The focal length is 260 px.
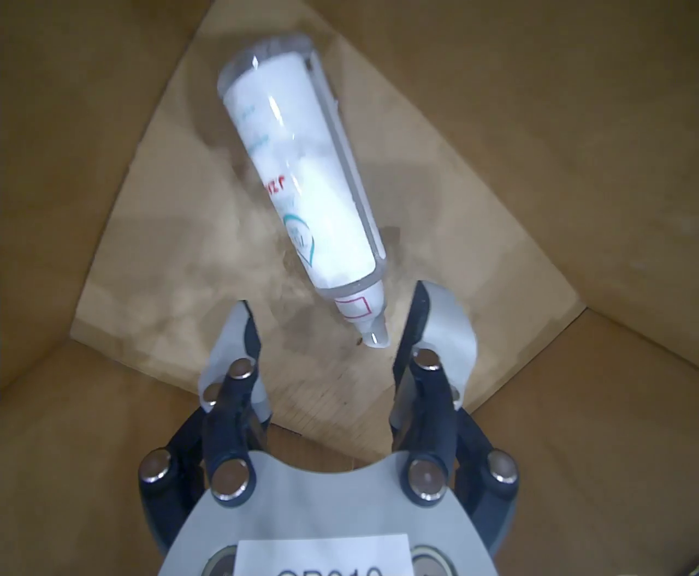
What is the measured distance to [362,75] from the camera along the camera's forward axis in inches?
4.73

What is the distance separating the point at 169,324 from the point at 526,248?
22.6 cm

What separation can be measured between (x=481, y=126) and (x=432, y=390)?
108 millimetres

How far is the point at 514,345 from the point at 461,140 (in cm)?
15.0

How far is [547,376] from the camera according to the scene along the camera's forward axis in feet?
0.57

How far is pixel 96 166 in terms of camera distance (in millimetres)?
108

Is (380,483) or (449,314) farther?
(449,314)

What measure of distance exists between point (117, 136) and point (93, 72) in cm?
3.2

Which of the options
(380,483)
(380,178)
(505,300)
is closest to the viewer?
(380,483)

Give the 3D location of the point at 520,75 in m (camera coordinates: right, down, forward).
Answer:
(0.055, -0.065, 0.078)

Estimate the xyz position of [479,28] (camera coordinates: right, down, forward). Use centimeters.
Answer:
(4.1, -7.7, 7.4)

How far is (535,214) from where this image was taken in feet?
0.44

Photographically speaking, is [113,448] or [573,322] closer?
[113,448]

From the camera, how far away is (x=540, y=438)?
151mm

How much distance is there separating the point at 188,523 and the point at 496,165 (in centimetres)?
16.7

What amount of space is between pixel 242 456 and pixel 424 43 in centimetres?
14.4

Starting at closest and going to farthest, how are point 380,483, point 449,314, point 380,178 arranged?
point 380,483 → point 449,314 → point 380,178

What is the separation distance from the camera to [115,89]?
9.3cm

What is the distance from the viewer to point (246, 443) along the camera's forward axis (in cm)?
6.8

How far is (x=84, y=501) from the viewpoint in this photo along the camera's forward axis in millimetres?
98

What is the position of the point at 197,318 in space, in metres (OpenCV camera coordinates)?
(-0.089, 0.022, 0.160)

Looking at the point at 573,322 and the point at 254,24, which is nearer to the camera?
the point at 254,24

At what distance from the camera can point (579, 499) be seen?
0.12 metres
